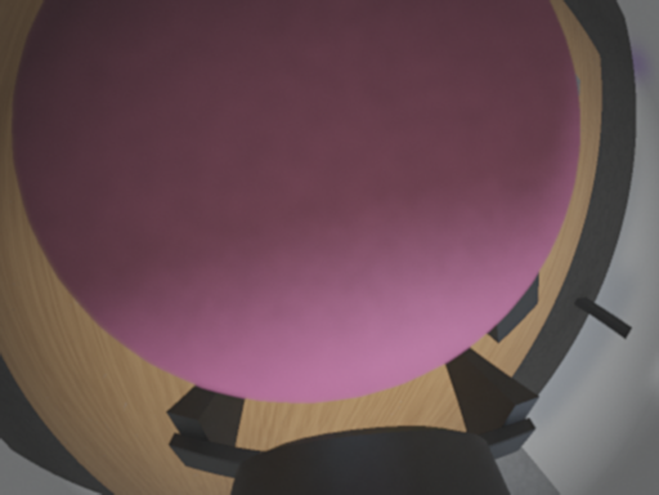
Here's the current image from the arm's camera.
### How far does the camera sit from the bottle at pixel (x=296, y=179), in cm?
Approximately 0.8 centimeters.

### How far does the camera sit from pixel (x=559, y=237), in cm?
Approximately 30.4 centimeters.

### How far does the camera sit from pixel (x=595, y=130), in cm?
Approximately 26.0 centimeters.

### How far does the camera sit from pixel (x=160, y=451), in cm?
Approximately 25.5 centimeters.

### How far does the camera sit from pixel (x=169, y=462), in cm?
Approximately 26.9 centimeters.

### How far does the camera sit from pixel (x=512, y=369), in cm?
Approximately 41.6 centimeters.

